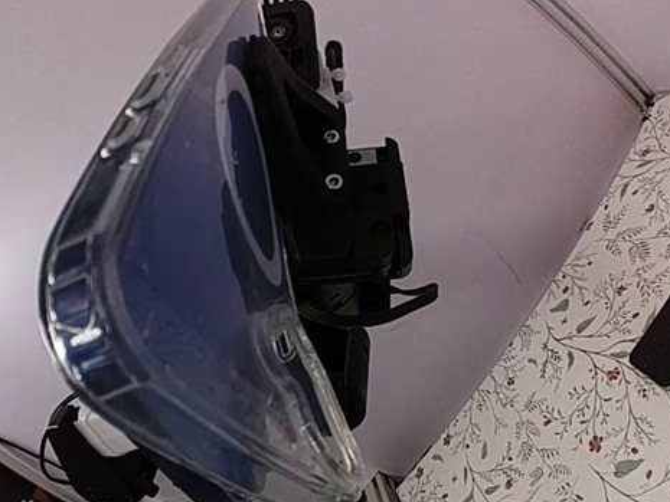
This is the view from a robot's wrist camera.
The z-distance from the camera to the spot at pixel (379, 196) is 0.197 m.
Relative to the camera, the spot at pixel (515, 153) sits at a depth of 0.655 m.
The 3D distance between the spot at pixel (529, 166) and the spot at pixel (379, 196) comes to 0.541 m.
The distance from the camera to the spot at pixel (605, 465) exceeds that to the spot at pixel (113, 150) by 0.319 m.
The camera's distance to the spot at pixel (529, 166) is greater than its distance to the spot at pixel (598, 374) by 0.204 m.
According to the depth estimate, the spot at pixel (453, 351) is 0.697 m from the camera.
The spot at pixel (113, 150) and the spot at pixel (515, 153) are 0.670 m apart.
